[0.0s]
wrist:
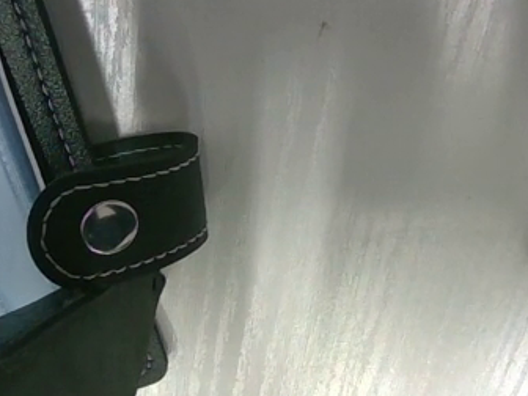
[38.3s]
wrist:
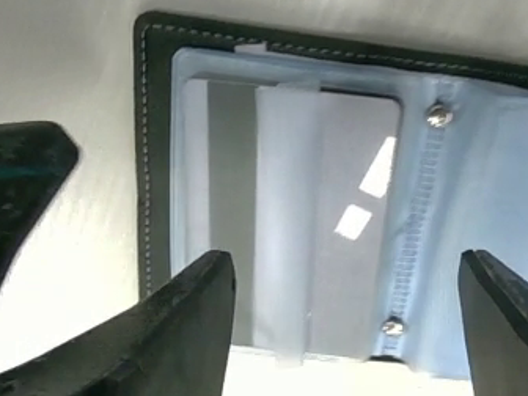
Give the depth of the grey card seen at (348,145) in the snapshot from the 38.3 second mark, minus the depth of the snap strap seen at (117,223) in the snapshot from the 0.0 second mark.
5.5 cm
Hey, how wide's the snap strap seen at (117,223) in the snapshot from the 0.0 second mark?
3.0 cm
